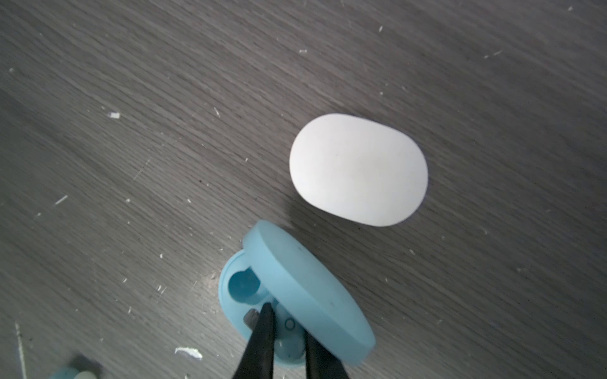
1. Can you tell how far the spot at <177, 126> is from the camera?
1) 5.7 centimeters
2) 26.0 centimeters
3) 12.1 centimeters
3)
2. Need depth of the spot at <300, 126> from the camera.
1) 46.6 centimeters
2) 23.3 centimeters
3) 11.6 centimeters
3)
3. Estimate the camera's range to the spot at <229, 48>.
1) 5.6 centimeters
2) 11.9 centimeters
2)
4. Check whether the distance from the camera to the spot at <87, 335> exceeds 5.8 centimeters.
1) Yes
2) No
1)
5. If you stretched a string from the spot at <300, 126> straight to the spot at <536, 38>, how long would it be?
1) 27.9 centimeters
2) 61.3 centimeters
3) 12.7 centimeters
3)
